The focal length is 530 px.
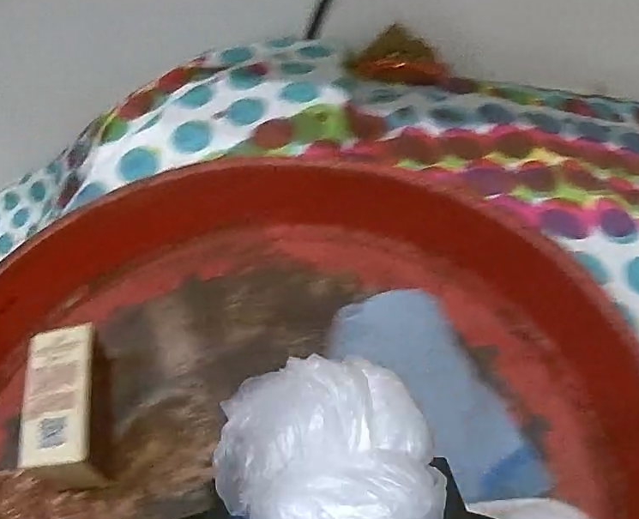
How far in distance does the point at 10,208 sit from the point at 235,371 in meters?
0.420

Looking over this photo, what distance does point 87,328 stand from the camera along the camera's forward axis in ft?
0.669

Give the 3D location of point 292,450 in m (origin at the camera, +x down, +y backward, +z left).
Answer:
(0.035, -0.092, 0.005)

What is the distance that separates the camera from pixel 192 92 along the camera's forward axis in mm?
322

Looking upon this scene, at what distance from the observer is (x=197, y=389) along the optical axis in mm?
214

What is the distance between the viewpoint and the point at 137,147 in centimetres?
29.7

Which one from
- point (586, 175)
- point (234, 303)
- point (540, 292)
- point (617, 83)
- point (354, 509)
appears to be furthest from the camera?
point (617, 83)

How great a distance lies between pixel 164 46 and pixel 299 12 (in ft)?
0.383

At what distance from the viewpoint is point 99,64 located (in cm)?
41.9

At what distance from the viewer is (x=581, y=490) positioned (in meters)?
0.171

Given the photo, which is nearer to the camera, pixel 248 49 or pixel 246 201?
pixel 246 201

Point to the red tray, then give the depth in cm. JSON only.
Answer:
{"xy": [634, 356], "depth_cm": 17.1}

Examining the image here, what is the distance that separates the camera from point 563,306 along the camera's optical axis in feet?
0.667

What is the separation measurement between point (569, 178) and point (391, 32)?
0.539 feet

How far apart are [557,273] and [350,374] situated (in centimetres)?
13.6

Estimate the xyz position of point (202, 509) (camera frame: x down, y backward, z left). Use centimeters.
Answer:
(9.3, -17.9, 4.5)

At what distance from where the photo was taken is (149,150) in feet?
0.974

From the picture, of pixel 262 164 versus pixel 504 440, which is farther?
pixel 262 164
